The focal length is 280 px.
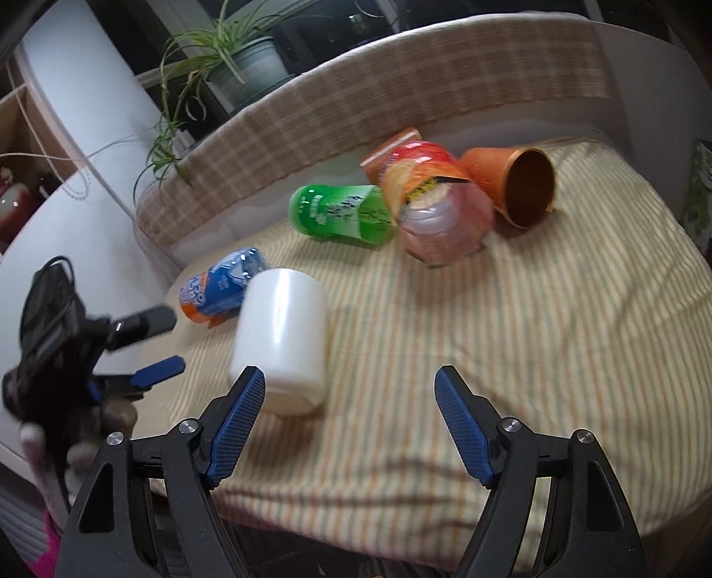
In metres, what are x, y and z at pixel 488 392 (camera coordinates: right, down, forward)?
(0.080, 0.061, 0.145)

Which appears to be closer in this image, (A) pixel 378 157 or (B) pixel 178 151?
(A) pixel 378 157

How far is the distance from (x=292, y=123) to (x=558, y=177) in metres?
0.334

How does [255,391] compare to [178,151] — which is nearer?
[255,391]

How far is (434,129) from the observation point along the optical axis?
31.1cm

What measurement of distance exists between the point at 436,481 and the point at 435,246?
16.4cm

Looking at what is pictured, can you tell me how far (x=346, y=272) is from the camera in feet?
0.910

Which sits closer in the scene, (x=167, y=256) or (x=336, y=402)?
(x=336, y=402)

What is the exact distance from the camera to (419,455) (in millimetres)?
137

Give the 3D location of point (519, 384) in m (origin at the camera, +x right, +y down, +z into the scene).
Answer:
(0.098, 0.056, 0.138)

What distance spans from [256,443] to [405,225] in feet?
0.677

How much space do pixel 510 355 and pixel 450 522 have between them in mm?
107

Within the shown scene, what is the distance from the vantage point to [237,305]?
300mm

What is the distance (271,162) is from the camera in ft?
1.235

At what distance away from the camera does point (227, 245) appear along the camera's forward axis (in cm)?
50.1

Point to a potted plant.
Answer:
[238,63]

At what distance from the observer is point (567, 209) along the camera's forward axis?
0.628 ft

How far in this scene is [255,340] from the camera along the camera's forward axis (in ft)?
0.563
